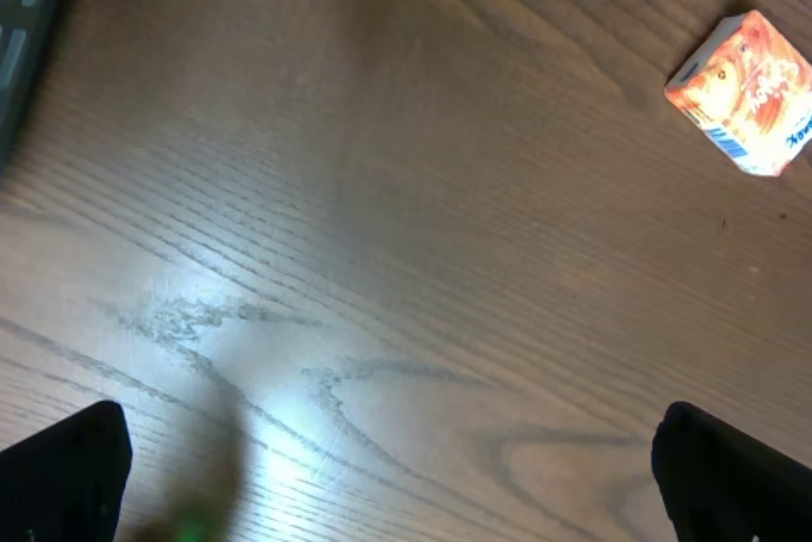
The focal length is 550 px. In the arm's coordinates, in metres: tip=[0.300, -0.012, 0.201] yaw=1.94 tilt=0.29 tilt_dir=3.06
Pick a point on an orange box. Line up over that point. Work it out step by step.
Orange box: pixel (749, 90)
Spot straight below the gripper: (337, 225)
Offset right in the picture ≈ 0.209 m
Offset up in the picture ≈ 0.074 m
Picture right, in the arm's axes = (cos(yaw), sin(yaw)) = (cos(1.94), sin(1.94)) = (-0.361, 0.933)
Picture up, in the arm's axes = (-sin(yaw), cos(yaw)) = (-0.933, -0.361)
Move = offset right × picture right + offset up × picture up = 0.209 × (-0.361, 0.933) + 0.074 × (-0.933, -0.361) = (-0.144, 0.168) m
New position = tip + move = (0.300, -0.012) + (-0.144, 0.168) = (0.156, 0.156) m
Length of the move = √((-0.144)² + 0.168²) = 0.221 m
Lined up before moving (within 0.02 m)? 0.221 ≥ 0.02, so no
